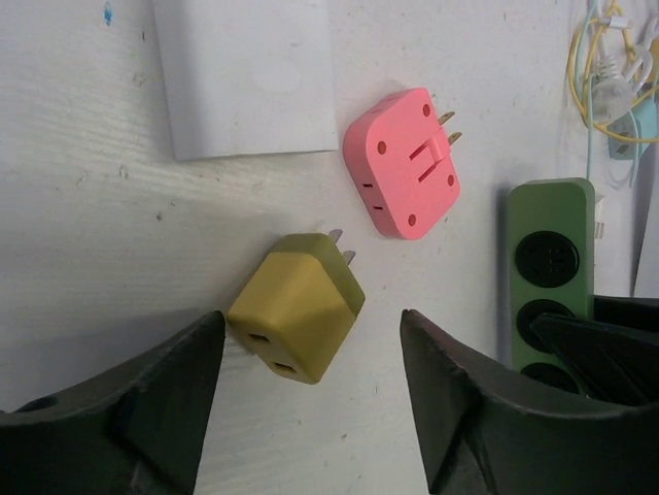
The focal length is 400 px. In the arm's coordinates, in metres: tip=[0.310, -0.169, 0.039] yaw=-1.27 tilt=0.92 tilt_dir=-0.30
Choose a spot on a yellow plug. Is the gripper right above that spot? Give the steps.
Yellow plug: at (293, 315)
Where the gripper would land: (313, 316)
Error right in the picture ≈ -0.009 m
Error up in the picture ≈ 0.003 m
Picture right, in the arm's axes = (cos(yaw), sin(yaw)) = (cos(-1.27), sin(-1.27)) = (0.296, -0.955)
Picture up, in the arm's axes = (-sin(yaw), cos(yaw)) = (0.955, 0.296)
Move = error right × picture right + error up × picture up = -0.009 × (0.296, -0.955) + 0.003 × (0.955, 0.296) = (0.000, 0.009) m
New position = tip + move = (0.310, -0.169) + (0.000, 0.009) = (0.310, -0.160) m
Length of the move = √(0.000² + 0.009²) = 0.009 m
Lined up (within 0.02 m)? 0.009 < 0.02, so yes
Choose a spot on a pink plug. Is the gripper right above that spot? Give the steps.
Pink plug: at (396, 146)
Where the gripper would land: (313, 316)
Error right in the picture ≈ 0.056 m
Error up in the picture ≈ 0.068 m
Picture right, in the arm's axes = (cos(yaw), sin(yaw)) = (cos(-1.27), sin(-1.27)) = (0.296, -0.955)
Picture up, in the arm's axes = (-sin(yaw), cos(yaw)) = (0.955, 0.296)
Move = error right × picture right + error up × picture up = 0.056 × (0.296, -0.955) + 0.068 × (0.955, 0.296) = (0.082, -0.033) m
New position = tip + move = (0.310, -0.169) + (0.082, -0.033) = (0.392, -0.202) m
Length of the move = √(0.082² + (-0.033)²) = 0.088 m
Lined up (within 0.02 m)? 0.088 ≥ 0.02, so no
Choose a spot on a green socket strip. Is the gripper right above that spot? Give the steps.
Green socket strip: at (550, 211)
Where the gripper would land: (313, 316)
Error right in the picture ≈ 0.174 m
Error up in the picture ≈ 0.037 m
Picture right, in the arm's axes = (cos(yaw), sin(yaw)) = (cos(-1.27), sin(-1.27)) = (0.296, -0.955)
Picture up, in the arm's axes = (-sin(yaw), cos(yaw)) = (0.955, 0.296)
Move = error right × picture right + error up × picture up = 0.174 × (0.296, -0.955) + 0.037 × (0.955, 0.296) = (0.087, -0.155) m
New position = tip + move = (0.310, -0.169) + (0.087, -0.155) = (0.397, -0.324) m
Length of the move = √(0.087² + (-0.155)²) = 0.178 m
Lined up (within 0.02 m)? 0.178 ≥ 0.02, so no
